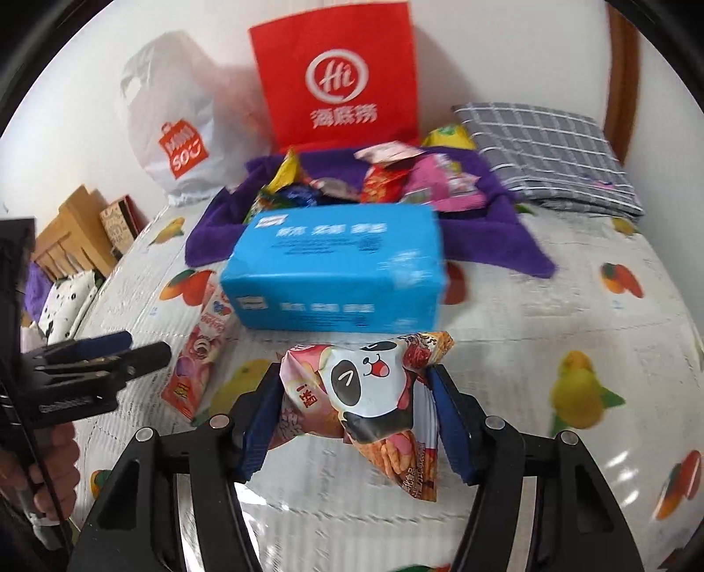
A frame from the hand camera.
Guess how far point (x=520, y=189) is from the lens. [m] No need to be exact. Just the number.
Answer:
0.27
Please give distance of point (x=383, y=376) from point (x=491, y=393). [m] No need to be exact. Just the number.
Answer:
0.11
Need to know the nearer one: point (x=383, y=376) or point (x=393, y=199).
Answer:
point (x=383, y=376)
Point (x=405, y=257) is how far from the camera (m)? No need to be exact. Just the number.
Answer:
0.16
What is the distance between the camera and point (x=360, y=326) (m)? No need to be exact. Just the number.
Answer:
0.19
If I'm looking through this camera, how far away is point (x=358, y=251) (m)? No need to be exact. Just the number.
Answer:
0.17
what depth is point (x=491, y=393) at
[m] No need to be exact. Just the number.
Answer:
0.16
